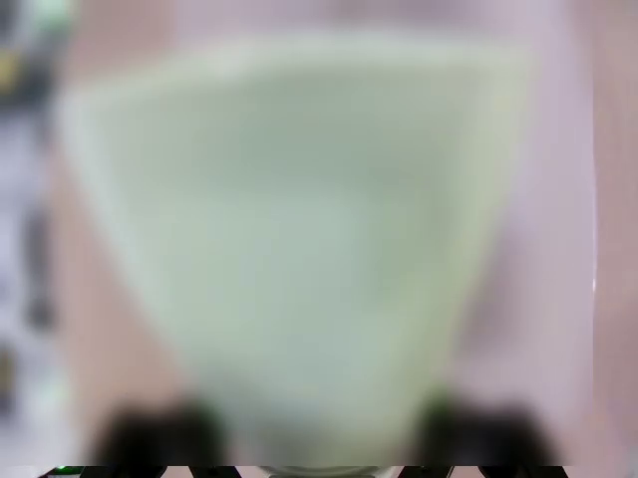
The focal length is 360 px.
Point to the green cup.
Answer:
(298,239)

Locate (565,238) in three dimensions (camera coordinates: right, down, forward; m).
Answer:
(0.163, -0.010, 0.203)

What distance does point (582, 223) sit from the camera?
0.654 ft

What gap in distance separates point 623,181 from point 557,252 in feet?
0.254

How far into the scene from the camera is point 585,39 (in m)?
0.180

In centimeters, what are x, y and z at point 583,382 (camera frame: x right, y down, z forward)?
(19.5, 9.6, 20.6)

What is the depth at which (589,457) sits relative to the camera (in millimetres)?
207

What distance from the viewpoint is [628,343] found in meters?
0.194

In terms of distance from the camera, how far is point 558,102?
194 millimetres

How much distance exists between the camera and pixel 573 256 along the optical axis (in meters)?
0.203

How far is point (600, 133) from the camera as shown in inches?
7.41

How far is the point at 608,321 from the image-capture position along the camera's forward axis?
7.81 inches

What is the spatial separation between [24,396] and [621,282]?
71.0 cm

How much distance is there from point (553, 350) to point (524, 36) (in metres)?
0.223
